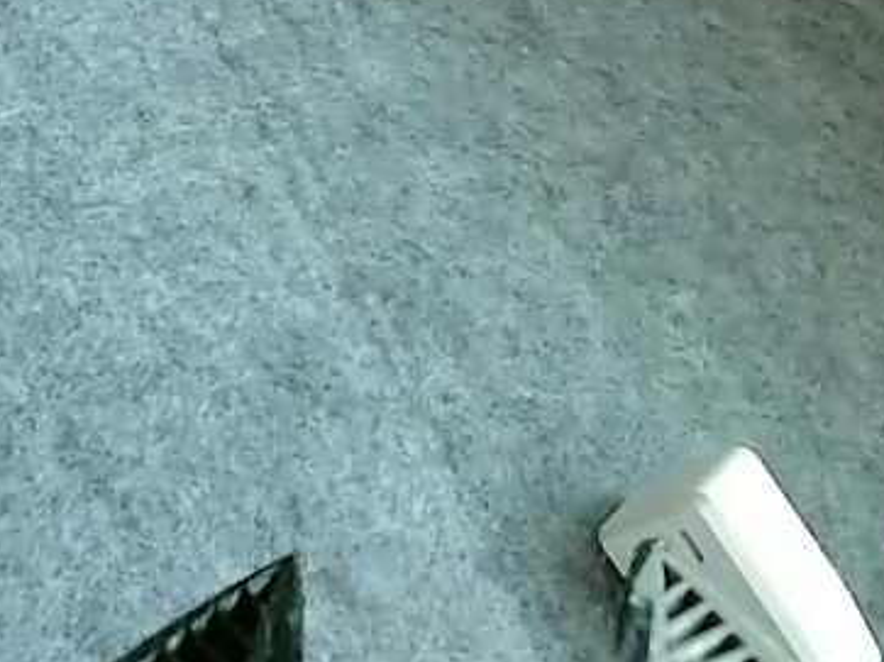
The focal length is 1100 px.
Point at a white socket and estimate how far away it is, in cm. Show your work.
Pixel: (750, 567)
Edge pixels: (648, 486), (878, 643)
Apparent span = √((878 − 648)² + (643 − 486)²) = 278 px
Real span ≈ 5.0 cm
Depth = focal length × real span ÷ apparent span = 1100 × 5.0 ÷ 278 = 19.8 cm
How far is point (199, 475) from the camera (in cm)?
19.3
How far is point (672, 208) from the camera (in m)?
0.28
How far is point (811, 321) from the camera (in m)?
0.28
